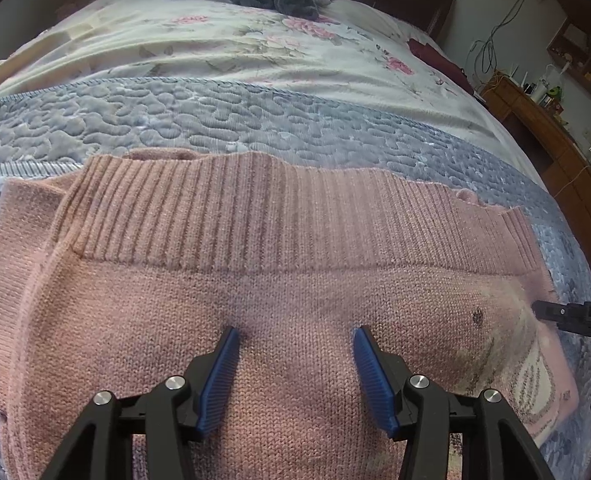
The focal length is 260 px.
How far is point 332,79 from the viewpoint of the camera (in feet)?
1.171

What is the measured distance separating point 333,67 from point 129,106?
34.1cm

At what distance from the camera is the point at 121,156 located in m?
0.148

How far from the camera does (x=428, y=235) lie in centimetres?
15.5

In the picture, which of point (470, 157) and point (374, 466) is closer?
point (374, 466)

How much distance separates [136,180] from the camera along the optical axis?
0.136 m

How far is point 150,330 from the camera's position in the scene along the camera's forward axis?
9.6 cm

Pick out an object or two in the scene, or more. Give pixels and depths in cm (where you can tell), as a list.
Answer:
- pink knitted sweater (279,281): 12.5 cm
- wooden cabinet (553,127)
- floral sheet (253,45): 36.3 cm

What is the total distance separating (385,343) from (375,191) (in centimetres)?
9.7

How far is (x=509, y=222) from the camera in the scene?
0.216 meters

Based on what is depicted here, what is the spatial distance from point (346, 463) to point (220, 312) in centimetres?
9.1

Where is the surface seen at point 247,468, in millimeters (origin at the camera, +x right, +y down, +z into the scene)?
(-20, 89, 73)

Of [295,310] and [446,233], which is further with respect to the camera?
[446,233]

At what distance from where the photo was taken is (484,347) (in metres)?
0.122

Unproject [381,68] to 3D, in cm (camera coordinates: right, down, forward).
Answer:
(19.1, -39.4, 48.0)

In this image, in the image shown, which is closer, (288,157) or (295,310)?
(295,310)

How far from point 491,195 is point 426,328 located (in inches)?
12.24

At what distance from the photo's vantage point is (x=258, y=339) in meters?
0.109
